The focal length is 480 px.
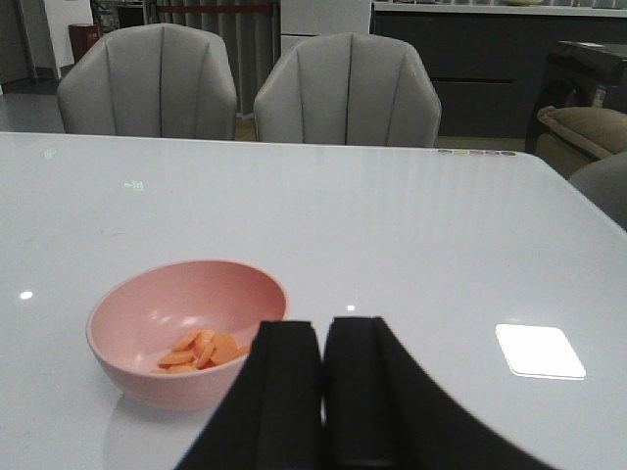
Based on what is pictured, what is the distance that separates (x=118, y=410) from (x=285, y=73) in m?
1.045

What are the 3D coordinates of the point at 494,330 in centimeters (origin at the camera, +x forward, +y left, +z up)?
(42.1, -16.0, -9.3)

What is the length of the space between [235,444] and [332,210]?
573mm

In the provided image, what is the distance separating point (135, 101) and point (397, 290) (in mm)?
1120

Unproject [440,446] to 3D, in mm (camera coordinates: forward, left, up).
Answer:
(73, -19, -33)

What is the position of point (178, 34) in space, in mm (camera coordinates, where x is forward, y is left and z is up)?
(1318, 356, 513)

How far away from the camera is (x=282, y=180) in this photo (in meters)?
0.740

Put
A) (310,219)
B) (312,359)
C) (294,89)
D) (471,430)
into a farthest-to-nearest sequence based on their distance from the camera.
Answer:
1. (294,89)
2. (310,219)
3. (312,359)
4. (471,430)

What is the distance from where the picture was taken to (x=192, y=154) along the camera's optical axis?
848 millimetres

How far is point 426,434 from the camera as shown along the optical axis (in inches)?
2.98

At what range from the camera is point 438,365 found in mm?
378

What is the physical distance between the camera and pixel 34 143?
0.878 m

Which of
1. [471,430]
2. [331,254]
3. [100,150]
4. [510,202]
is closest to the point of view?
[471,430]

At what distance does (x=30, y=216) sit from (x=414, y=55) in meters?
0.977

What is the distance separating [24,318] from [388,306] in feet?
1.040

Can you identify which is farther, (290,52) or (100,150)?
(290,52)

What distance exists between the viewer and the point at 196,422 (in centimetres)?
32.1

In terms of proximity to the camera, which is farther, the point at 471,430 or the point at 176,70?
the point at 176,70

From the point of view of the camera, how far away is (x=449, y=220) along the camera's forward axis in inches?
24.57

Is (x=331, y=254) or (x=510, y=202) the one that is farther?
(x=510, y=202)

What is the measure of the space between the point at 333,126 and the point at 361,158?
1.557 feet

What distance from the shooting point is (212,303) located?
39.3cm

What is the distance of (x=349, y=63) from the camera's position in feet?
4.193
